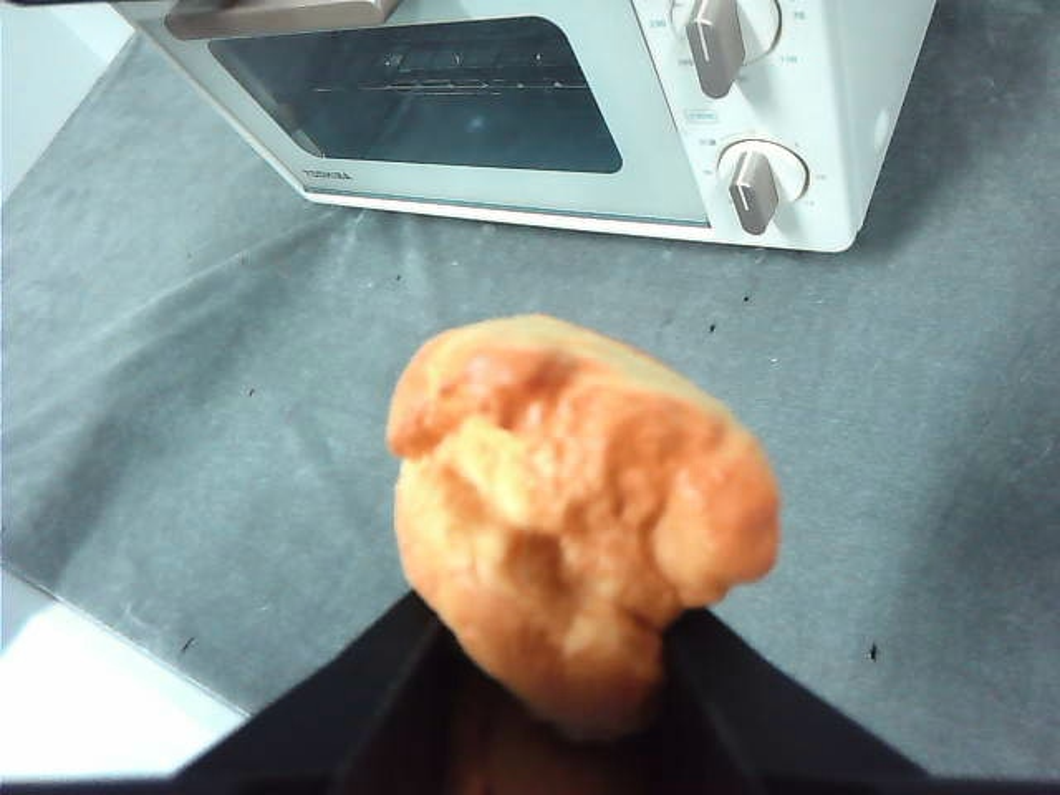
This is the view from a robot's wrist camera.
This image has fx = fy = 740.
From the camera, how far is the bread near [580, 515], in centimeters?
8.6 centimeters.
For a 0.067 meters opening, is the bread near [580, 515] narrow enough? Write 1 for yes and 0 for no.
1
